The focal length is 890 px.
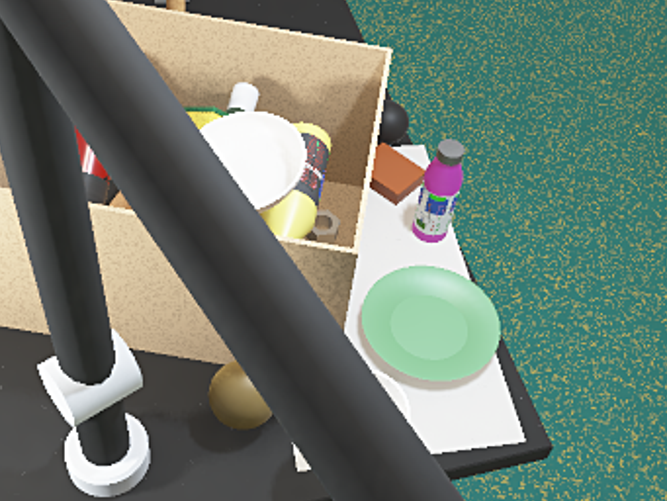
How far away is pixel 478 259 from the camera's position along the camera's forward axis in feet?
6.59

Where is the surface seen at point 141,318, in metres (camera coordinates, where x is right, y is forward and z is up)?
(-0.196, 0.909, -0.069)

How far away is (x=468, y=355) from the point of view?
0.98 meters

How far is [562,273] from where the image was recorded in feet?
6.59

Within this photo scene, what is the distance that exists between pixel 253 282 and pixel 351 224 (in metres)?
0.73

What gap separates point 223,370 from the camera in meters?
0.88

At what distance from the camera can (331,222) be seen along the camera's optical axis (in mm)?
1075

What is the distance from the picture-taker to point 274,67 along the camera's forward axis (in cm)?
101.4

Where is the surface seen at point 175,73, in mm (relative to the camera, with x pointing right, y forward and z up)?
(-185, 1042, 207)

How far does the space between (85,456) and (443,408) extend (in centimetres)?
36.8

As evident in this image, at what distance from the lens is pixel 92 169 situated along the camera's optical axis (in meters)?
0.94

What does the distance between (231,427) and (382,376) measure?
0.16 metres

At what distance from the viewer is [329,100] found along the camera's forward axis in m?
1.04

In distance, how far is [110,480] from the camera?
825 mm

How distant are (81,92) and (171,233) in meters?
0.08

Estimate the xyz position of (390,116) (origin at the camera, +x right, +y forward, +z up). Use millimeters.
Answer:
(74, 1158, 175)
